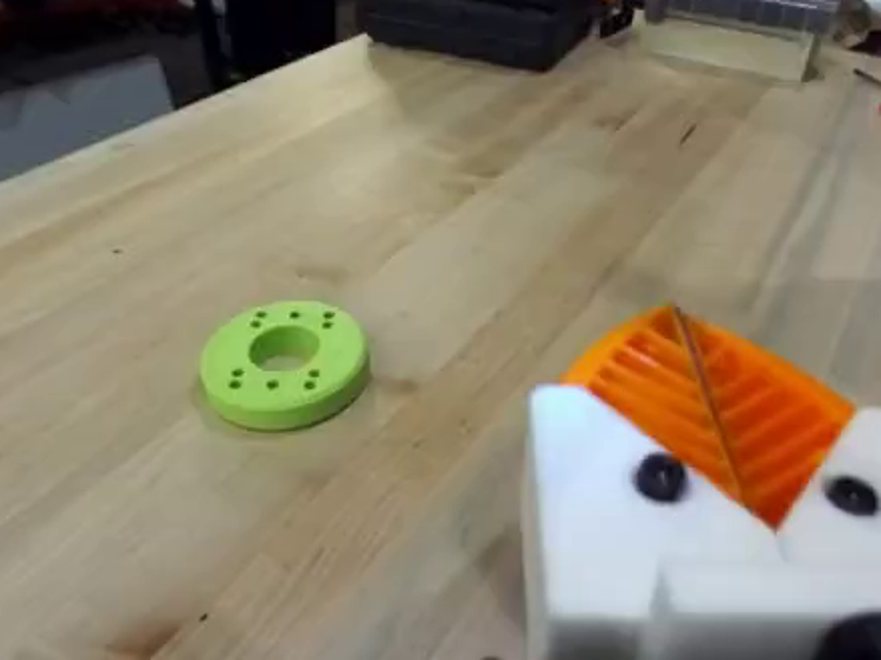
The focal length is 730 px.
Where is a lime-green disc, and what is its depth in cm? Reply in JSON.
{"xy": [287, 358], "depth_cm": 41.6}
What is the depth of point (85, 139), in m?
1.486
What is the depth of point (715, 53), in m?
0.816
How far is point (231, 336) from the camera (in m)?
0.408
